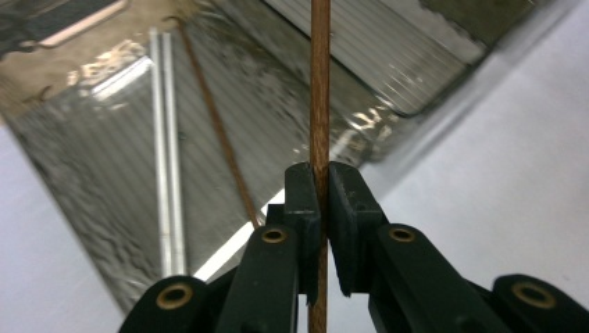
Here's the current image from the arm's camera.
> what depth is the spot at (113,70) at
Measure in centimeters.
Looks like 28.2 cm.
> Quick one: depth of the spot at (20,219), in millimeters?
About 228 mm from the camera.
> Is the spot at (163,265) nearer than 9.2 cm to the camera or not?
Nope
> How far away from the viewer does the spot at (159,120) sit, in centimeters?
Around 25.8 cm.
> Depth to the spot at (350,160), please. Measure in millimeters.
251 mm.
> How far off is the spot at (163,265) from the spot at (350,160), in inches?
Best guess: 6.4 in.
